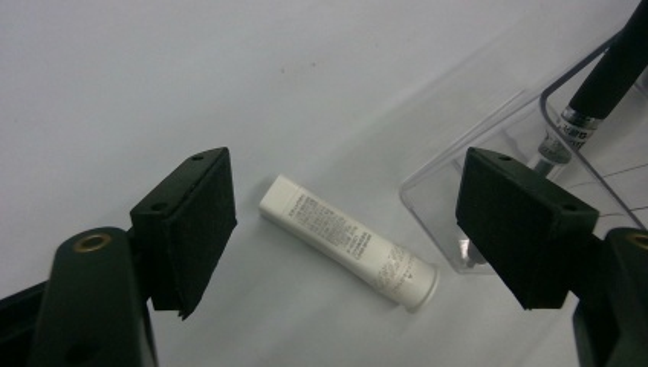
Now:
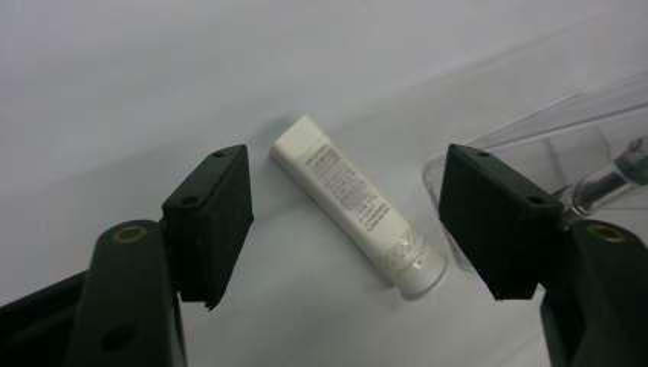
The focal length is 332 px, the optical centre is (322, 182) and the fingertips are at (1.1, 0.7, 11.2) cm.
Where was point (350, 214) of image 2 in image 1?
[337, 249]
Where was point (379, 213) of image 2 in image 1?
[363, 241]
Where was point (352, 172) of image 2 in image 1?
[330, 211]
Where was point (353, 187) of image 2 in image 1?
[335, 224]
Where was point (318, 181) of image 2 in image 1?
[303, 227]
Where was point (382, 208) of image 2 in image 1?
[365, 236]
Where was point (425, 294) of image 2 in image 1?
[423, 303]
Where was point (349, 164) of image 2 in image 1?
[326, 206]
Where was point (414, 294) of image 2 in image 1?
[414, 306]
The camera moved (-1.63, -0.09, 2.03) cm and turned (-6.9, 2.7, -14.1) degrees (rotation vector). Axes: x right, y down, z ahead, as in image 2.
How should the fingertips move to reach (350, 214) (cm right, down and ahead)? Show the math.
Match in image 1: (337, 249)
Lens distortion: small
Without the rotation = (337, 249) rotated by (6.9, -2.7, 14.1) degrees = (310, 208)
Shift in x = 310 − 350 = -40 px
Pixels from centre = 310 − 322 = -12 px
Depth = (focal length × move right − pixels from centre × move ahead) ÷ shift = (332 × (-1.63) − (-12) × 2.03) ÷ (-40) = (-541.16 − (-24.36)) ÷ (-40) = -516.8 ÷ (-40) = 12.9 cm
Right of the camera = (x − centre x) × depth ÷ focal length = (350 − 322) × 12.9 ÷ 332 = 1.1 cm
Down from the camera = (y − centre y) × depth ÷ focal length = (214 − 182) × 12.9 ÷ 332 = 1.2 cm
Offset = (right, down, depth) − fingertips = (1.1, 1.2, 12.9) − (1.1, 0.7, 11.2) = (0.0, 0.5, 1.7) cm
Would closing now pinch that exact spot? maybe
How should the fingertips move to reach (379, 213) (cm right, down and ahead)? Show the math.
Match in image 1: (363, 241)
Lens distortion: small
Without the rotation = (363, 241) rotated by (6.9, -2.7, 14.1) degrees = (336, 207)
Shift in x = 336 − 379 = -43 px
Pixels from centre = 336 − 322 = 14 px
Depth = (focal length × move right − pixels from centre × move ahead) ÷ shift = (332 × (-1.63) − 14 × 2.03) ÷ (-43) = (-541.16 − 28.42) ÷ (-43) = -569.58 ÷ (-43) = 13.2 cm
Right of the camera = (x − centre x) × depth ÷ focal length = (379 − 322) × 13.2 ÷ 332 = 2.3 cm
Down from the camera = (y − centre y) × depth ÷ focal length = (213 − 182) × 13.2 ÷ 332 = 1.2 cm
Offset = (right, down, depth) − fingertips = (2.3, 1.2, 13.2) − (1.1, 0.7, 11.2) = (1.2, 0.5, 2.0) cm
Would closing now pinch that exact spot? no
